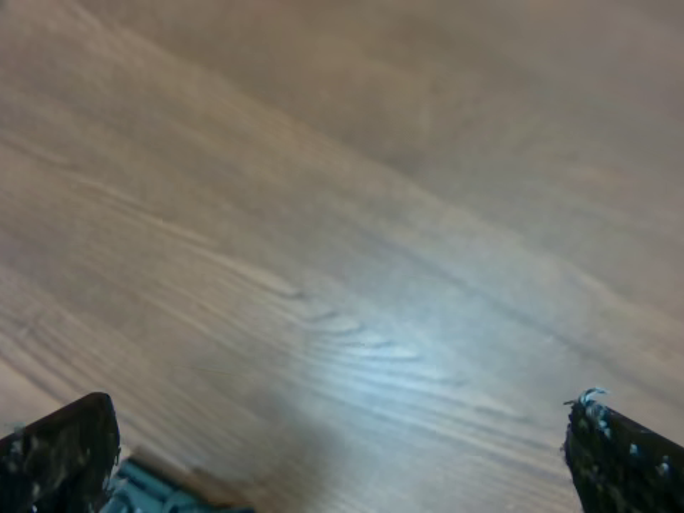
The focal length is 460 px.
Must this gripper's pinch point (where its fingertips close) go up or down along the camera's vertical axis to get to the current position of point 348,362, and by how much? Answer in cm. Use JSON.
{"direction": "down", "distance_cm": 6.9}

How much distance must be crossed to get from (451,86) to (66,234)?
1.456ft

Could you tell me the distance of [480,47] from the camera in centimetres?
55.1

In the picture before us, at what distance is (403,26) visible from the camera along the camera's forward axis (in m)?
0.55

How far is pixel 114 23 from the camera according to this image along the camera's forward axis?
526mm

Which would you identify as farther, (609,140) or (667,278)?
(609,140)

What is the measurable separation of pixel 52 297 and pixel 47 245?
0.172ft

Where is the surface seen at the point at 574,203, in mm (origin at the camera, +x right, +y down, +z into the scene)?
(258, -59, 507)

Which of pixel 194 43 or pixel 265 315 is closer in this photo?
pixel 265 315

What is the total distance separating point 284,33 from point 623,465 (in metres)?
0.56

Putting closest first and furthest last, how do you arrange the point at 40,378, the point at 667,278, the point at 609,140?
1. the point at 40,378
2. the point at 667,278
3. the point at 609,140

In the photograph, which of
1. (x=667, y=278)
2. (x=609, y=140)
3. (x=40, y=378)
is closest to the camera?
(x=40, y=378)

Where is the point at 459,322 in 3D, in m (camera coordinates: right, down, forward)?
(0.119, 0.067, 0.465)

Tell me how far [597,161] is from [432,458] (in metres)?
0.37

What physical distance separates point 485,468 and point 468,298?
0.530ft

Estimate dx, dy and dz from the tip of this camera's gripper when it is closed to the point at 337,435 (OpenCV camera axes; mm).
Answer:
(-5, 133, 336)

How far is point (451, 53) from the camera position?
21.50 inches

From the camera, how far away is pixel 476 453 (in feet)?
1.43

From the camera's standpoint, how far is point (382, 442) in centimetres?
43.2

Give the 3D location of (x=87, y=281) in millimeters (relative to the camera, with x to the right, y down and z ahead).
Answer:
(-248, 24, 452)

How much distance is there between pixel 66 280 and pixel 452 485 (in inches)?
16.43

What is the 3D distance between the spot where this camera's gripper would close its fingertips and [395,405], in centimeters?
36.6

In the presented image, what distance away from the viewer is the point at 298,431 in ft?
1.41

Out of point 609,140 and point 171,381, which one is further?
point 609,140

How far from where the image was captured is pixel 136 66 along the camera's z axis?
514 millimetres

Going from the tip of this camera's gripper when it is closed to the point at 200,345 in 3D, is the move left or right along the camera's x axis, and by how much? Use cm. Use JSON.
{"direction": "left", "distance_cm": 13.5}

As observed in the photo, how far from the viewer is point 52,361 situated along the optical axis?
16.96 inches
